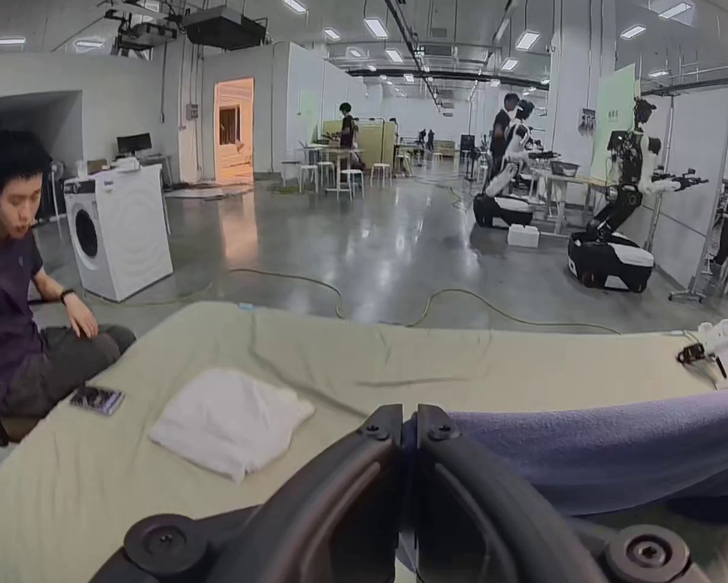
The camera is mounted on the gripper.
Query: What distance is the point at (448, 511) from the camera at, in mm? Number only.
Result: 74
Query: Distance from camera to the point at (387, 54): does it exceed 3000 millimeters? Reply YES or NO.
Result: YES
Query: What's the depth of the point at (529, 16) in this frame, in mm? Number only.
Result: 4420
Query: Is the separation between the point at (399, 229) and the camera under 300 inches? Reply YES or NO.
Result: YES
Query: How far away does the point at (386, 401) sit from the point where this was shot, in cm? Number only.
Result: 66.6
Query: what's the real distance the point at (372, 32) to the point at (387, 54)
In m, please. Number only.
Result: 0.588
